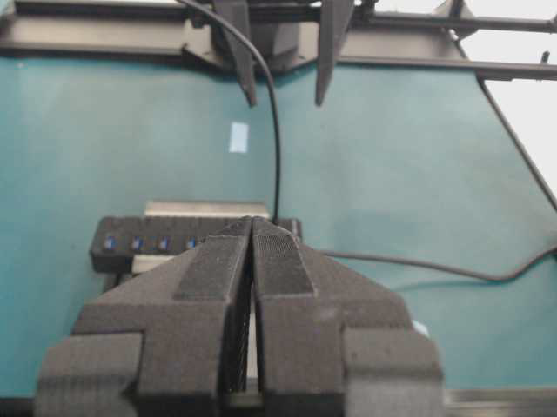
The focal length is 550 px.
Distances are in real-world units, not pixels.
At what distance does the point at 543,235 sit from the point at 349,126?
24.9 cm

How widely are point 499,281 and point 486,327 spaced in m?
0.056

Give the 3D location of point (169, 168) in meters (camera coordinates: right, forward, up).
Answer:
(-0.105, 0.587, 0.038)

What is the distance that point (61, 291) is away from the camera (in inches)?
17.90

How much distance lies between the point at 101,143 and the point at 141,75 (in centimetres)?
16.2

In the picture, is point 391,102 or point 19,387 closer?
point 19,387

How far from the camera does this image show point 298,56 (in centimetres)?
77.9

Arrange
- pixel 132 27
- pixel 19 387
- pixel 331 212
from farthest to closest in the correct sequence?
pixel 132 27
pixel 331 212
pixel 19 387

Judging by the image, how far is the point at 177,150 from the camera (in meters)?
0.613

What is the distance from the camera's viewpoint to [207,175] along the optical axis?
582mm

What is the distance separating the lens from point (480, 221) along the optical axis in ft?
1.801

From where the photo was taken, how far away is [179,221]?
44.4cm

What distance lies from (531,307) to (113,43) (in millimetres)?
649

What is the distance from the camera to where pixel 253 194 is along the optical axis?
563mm

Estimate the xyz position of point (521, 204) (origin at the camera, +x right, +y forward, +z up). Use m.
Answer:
(0.263, 0.572, 0.000)

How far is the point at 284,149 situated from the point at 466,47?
16.70 inches

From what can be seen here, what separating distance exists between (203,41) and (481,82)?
40.1cm

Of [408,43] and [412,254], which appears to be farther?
[408,43]

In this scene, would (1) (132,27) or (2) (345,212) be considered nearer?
(2) (345,212)

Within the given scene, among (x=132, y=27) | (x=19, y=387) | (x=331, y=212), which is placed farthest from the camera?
(x=132, y=27)

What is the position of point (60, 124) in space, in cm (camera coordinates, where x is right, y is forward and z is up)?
(-24.1, 64.2, 9.3)

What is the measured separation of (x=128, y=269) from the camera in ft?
1.396

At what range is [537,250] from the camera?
52.1cm
